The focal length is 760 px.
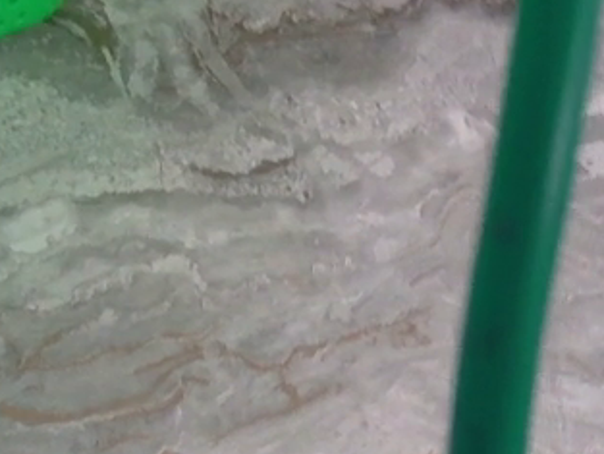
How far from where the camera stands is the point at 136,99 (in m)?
0.29

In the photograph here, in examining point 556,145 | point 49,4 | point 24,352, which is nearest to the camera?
point 556,145

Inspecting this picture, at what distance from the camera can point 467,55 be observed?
1.137ft

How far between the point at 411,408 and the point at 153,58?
6.40 inches

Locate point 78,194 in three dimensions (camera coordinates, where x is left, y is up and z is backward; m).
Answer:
(0.074, 0.010, -0.271)

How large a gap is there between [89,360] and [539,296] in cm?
22.2

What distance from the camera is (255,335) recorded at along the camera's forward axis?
0.26m

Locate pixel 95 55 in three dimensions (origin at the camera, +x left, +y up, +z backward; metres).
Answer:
(0.074, 0.062, -0.300)

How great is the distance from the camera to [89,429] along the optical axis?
234mm

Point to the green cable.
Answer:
(527, 238)

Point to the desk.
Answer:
(78,356)

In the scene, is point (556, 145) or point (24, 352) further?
point (24, 352)

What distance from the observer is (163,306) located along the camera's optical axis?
10.17 inches

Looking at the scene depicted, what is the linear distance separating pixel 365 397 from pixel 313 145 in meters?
0.10

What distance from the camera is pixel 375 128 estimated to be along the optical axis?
0.31 meters

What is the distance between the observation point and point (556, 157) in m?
0.04

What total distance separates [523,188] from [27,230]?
242mm

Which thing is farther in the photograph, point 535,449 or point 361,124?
point 361,124

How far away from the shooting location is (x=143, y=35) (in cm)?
30.9
